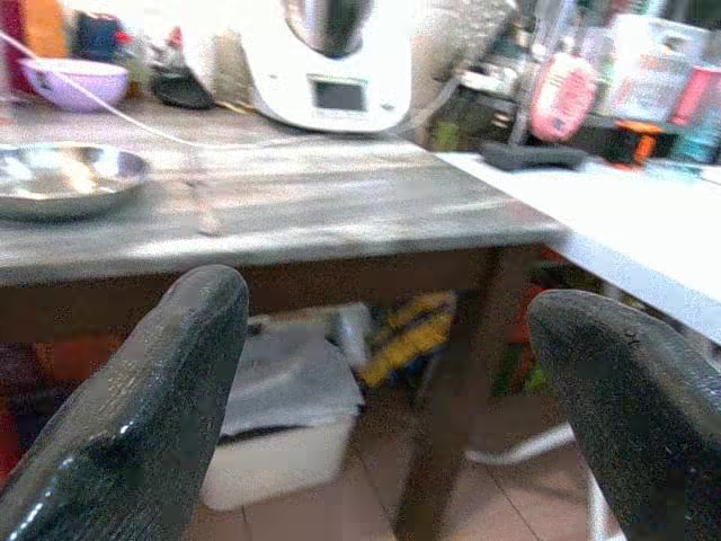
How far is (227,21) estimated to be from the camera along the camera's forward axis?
0.88 metres

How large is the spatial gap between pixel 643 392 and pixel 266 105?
0.77 metres

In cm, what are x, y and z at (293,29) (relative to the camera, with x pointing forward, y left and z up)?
(79.1, 12.5, 41.7)

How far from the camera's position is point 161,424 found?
0.203 feet

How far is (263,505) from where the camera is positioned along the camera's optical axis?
3.095 ft

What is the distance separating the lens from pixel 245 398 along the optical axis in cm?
82.2

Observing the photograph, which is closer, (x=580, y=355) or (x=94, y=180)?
(x=580, y=355)

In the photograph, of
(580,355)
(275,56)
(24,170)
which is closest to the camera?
(580,355)

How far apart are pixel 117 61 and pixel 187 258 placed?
0.63m

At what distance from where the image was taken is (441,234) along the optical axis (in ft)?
1.54

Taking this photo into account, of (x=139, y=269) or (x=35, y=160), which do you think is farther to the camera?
(x=35, y=160)

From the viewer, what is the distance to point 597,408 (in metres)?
0.08

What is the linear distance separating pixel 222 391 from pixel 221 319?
1.4cm

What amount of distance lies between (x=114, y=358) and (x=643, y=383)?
79 millimetres

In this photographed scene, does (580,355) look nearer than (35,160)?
Yes

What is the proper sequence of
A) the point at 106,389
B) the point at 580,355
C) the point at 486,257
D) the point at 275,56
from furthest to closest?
the point at 275,56 → the point at 486,257 → the point at 580,355 → the point at 106,389

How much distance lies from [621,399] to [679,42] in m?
1.17

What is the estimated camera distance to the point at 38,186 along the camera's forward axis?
1.381 feet

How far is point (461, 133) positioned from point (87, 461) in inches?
41.45

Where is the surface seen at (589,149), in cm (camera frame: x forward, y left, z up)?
(94.5, -46.4, 25.0)

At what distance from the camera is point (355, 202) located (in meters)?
0.52

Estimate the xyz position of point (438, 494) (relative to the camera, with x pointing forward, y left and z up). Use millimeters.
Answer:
(799, -128, -391)

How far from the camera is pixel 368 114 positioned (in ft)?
2.63
